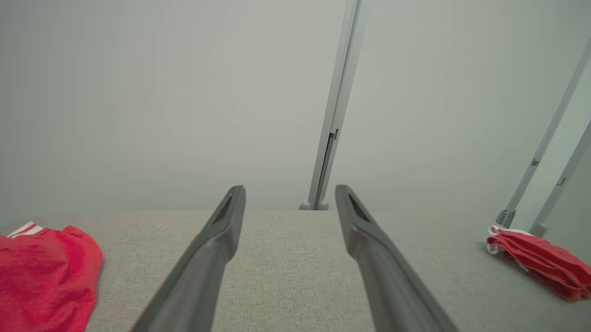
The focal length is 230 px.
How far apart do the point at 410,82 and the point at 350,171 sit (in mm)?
341

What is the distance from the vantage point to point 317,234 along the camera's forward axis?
385 mm

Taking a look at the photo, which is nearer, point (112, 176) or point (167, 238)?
point (167, 238)

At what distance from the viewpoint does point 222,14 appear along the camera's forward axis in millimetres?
520

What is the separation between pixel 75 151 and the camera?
54.2 cm

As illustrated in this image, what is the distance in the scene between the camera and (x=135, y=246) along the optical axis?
0.299 metres

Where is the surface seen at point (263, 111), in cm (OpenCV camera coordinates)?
(-8.8, -18.0, 63.0)

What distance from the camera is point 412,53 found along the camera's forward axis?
676mm

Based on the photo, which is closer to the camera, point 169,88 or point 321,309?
point 321,309

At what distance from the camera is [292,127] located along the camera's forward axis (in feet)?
2.192

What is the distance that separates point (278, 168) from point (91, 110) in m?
0.491

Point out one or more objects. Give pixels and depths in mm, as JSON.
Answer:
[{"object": "folded garment", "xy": [540, 263], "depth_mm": 335}]

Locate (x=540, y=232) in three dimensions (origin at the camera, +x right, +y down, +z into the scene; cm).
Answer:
(103.3, 23.6, 89.8)

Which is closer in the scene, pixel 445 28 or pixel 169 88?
pixel 169 88

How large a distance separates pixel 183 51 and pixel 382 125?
0.608 m

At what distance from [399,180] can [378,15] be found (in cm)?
54.3

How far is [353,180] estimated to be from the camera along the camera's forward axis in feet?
2.637

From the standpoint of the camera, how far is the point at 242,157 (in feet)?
2.172
